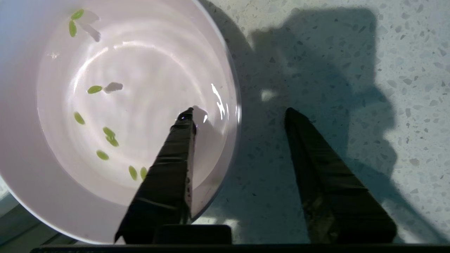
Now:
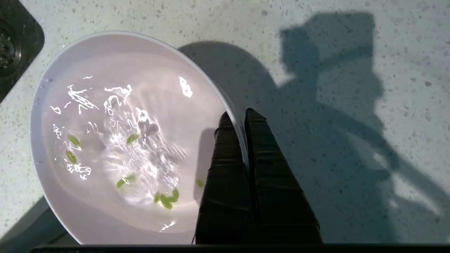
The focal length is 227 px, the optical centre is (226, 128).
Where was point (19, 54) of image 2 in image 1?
out of view
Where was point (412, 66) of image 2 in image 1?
out of view
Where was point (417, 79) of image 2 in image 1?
out of view
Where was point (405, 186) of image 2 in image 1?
out of view
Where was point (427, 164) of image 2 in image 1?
out of view
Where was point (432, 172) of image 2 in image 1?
out of view
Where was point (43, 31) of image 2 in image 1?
out of view
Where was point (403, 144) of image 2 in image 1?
out of view
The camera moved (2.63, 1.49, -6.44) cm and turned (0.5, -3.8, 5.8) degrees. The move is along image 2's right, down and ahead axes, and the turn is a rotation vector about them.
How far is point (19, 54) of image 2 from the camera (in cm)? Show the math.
Same point in image 1: out of view, so can't triangulate
Estimated depth ≈ 20.6 cm
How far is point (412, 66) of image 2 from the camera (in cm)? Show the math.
Same point in image 1: out of view, so can't triangulate
Estimated depth ≈ 14.4 cm
